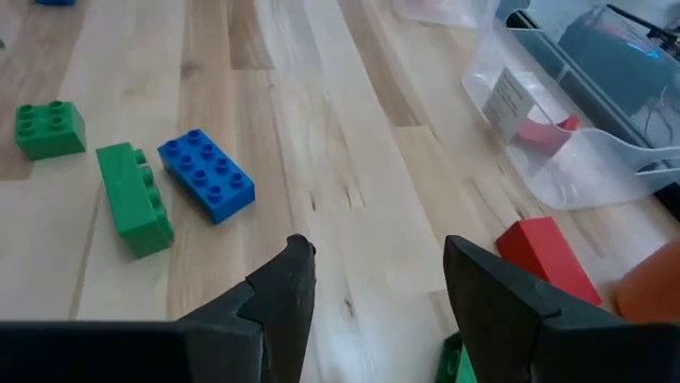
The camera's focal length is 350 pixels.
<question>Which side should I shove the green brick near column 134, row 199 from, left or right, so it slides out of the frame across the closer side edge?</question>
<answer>right</answer>
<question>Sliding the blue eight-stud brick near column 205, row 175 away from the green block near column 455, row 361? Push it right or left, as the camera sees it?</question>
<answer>left</answer>
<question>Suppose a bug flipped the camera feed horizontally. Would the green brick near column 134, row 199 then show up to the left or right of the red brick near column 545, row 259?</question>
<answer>right</answer>
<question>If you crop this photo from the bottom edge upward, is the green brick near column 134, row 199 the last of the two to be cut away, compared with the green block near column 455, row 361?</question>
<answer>yes</answer>
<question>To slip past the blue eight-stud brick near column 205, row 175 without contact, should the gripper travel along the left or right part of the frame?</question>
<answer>right</answer>
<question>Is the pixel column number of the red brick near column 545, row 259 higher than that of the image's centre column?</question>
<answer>yes</answer>
